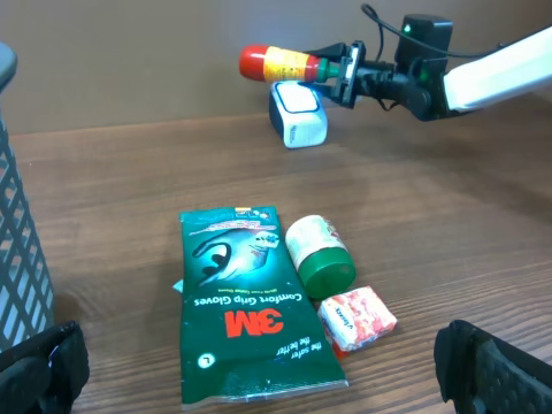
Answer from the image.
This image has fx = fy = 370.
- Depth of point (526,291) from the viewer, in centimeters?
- 48.9 cm.
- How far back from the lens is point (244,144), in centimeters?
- 71.3 cm.
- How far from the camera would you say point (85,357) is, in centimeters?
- 9.7 cm.
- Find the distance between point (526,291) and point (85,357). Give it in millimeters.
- 547 mm.
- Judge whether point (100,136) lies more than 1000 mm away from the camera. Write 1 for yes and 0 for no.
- 0
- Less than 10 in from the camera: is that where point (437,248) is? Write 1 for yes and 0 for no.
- 0
